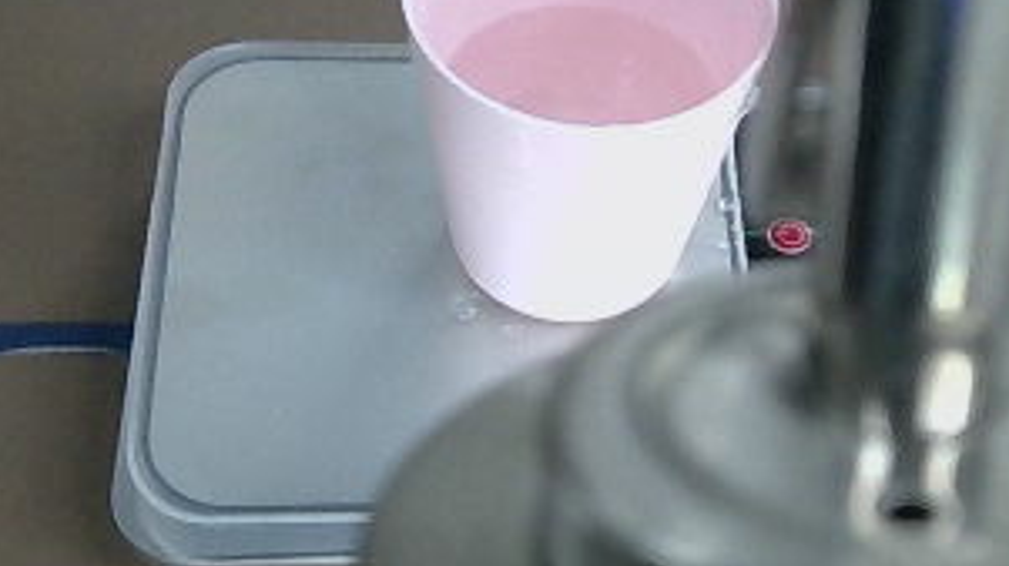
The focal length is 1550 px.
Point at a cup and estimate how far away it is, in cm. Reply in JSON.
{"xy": [591, 1], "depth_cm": 35.7}
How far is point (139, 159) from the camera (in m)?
0.44
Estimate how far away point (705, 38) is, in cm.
34.4
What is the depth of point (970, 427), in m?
0.16
